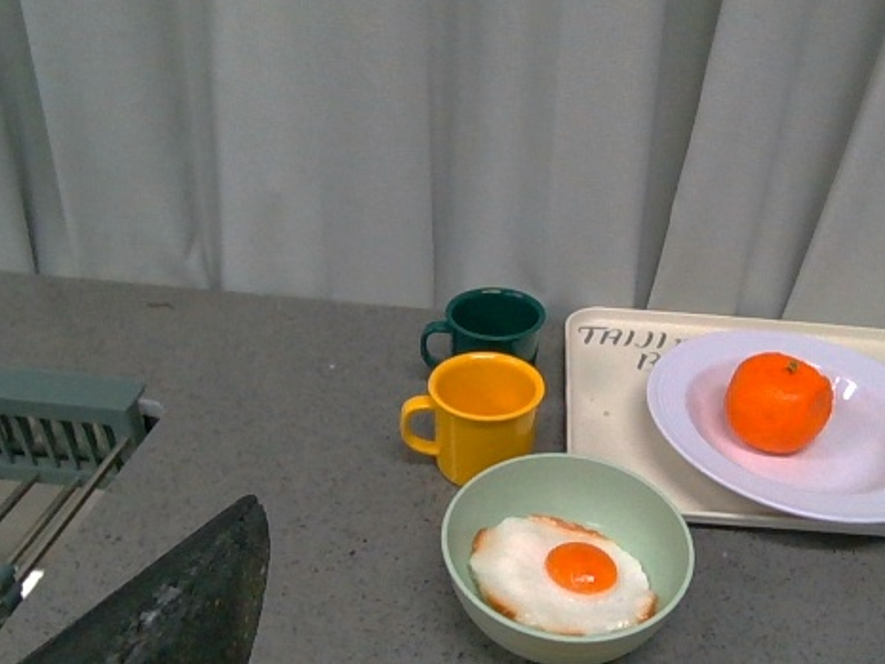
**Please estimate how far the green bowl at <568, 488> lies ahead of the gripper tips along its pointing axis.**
295 millimetres

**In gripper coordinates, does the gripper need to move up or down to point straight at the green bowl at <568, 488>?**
down

